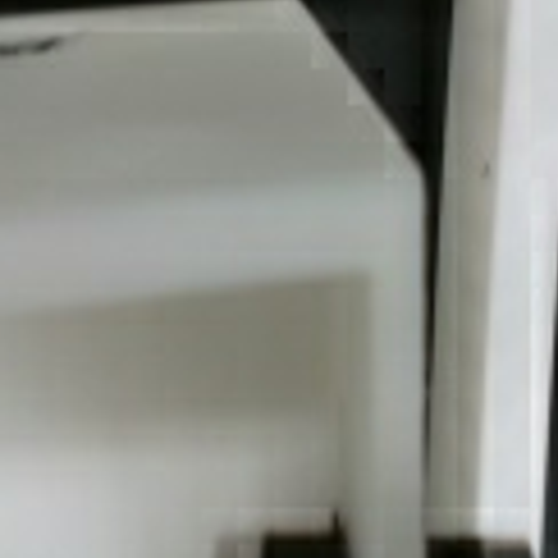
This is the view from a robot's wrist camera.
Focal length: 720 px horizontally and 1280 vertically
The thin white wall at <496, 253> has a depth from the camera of 7.4 inches.
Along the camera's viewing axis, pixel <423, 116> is 8.1 inches out.
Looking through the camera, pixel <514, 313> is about 7.5 inches away.
